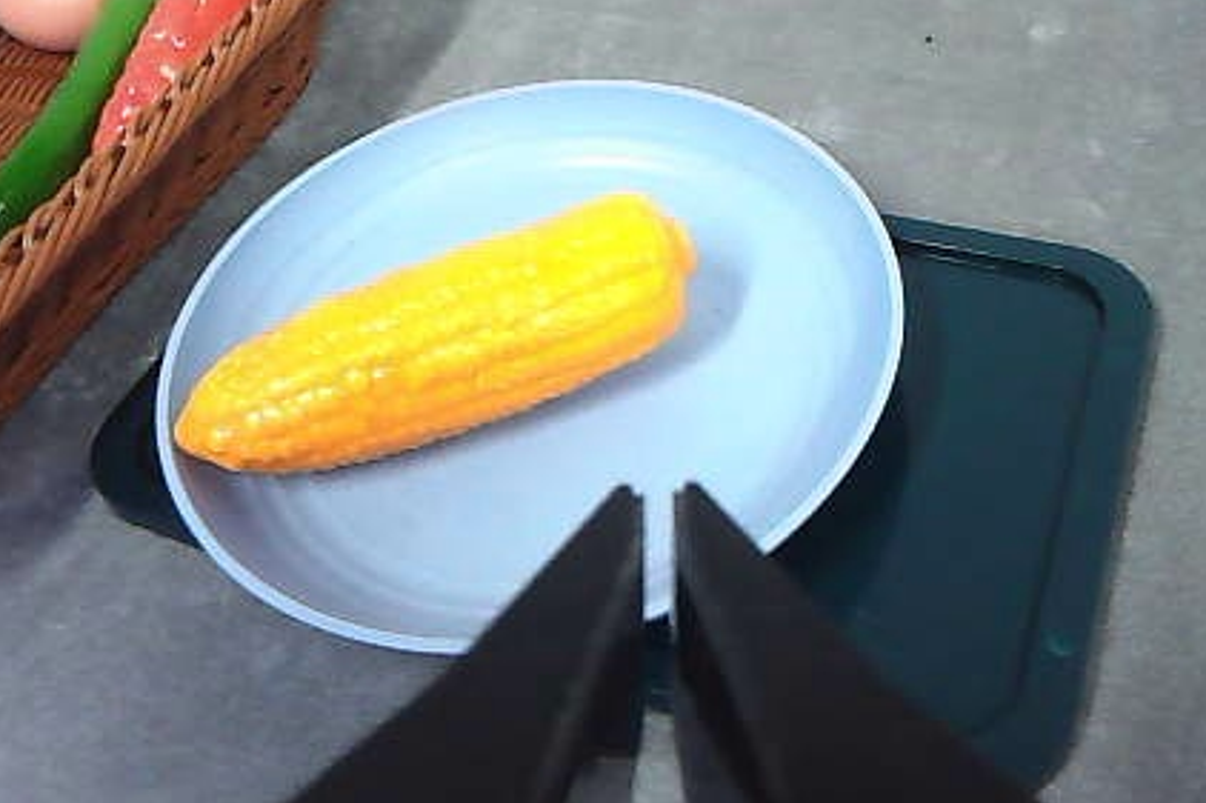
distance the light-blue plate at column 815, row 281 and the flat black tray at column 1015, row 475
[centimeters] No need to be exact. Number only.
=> 8
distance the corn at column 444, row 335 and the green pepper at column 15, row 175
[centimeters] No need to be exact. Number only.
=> 20
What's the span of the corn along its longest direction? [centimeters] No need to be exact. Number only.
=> 14
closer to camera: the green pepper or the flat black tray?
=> flat black tray
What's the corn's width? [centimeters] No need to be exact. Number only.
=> 4
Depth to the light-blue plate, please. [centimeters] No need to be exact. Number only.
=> 36
